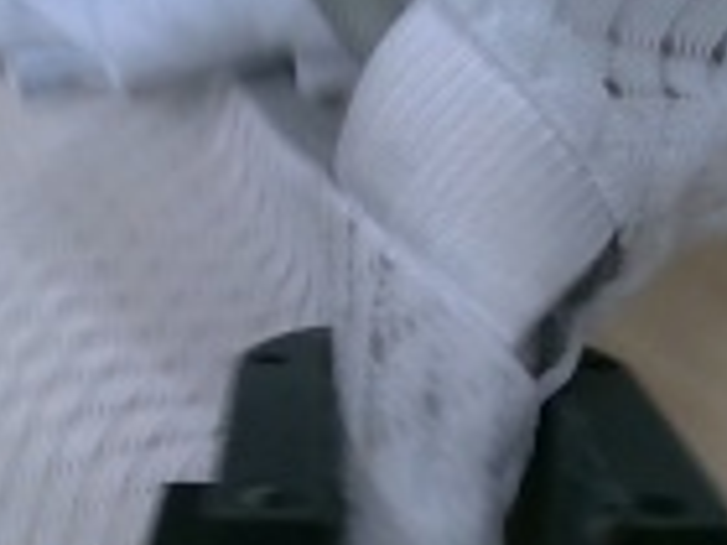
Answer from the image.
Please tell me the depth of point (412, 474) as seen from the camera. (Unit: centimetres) 9.0 cm
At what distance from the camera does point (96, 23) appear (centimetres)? 17.6 cm
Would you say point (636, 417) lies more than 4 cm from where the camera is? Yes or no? yes
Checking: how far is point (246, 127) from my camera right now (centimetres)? 16.5 cm
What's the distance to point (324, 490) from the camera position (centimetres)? 7.6 cm
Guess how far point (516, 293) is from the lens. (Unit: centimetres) 9.7 cm
